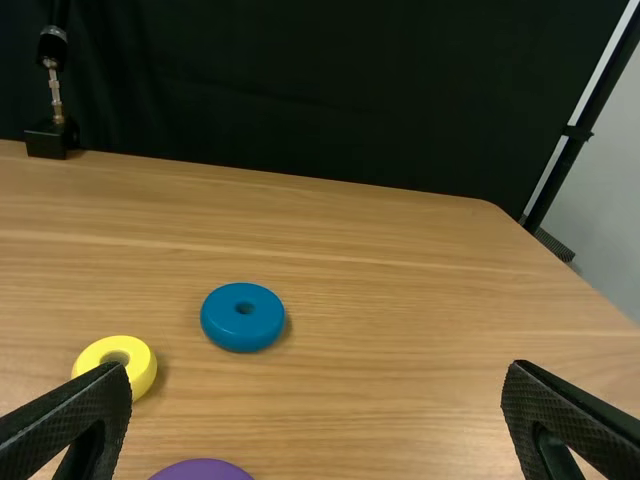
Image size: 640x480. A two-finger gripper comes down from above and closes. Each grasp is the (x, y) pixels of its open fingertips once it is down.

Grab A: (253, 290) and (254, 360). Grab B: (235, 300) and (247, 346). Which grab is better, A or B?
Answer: A

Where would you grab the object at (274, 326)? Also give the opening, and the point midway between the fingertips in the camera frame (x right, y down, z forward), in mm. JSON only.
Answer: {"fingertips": [[188, 315], [295, 326]], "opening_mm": 87, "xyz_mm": [-58, 65, 319]}

